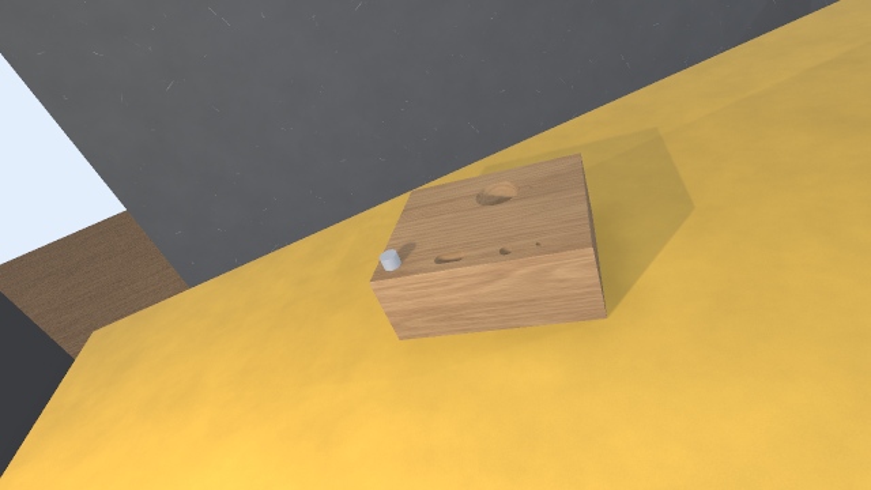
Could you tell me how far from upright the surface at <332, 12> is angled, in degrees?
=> 0
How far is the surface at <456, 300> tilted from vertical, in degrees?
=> 0
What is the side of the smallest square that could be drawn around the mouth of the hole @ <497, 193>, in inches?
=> 1.4
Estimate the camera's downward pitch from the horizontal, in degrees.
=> 31
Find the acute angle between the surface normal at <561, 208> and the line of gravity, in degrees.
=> 0
